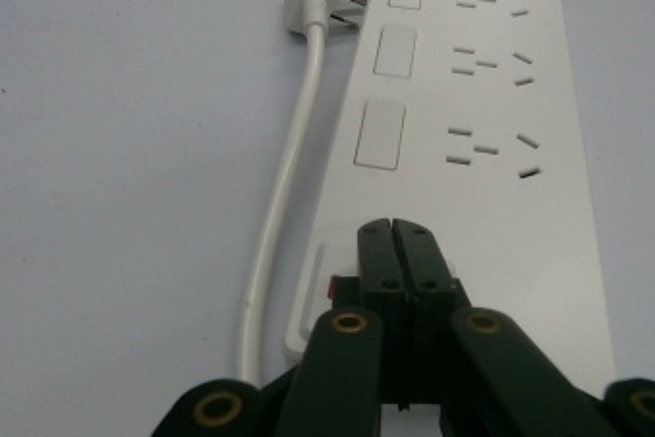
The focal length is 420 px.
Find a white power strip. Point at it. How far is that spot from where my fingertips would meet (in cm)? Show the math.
Where the fingertips would meet: at (383, 260), depth ~ 11.4 cm
White power strip: at (456, 149), depth ~ 14.1 cm
Forward = object depth - fingertip depth = 14.1 - 11.4 = 2.7 cm
Right of the fingertips ~ 2.7 cm
Down from the fingertips ~ -3.5 cm
Distance = sqrt(forward**2 + right**2 + down**2) = sqrt(2.7**2 + 2.7**2 + (-3.5)**2) = 5.2 cm
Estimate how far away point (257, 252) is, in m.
0.137
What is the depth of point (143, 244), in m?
0.146
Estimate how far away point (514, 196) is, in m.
0.132
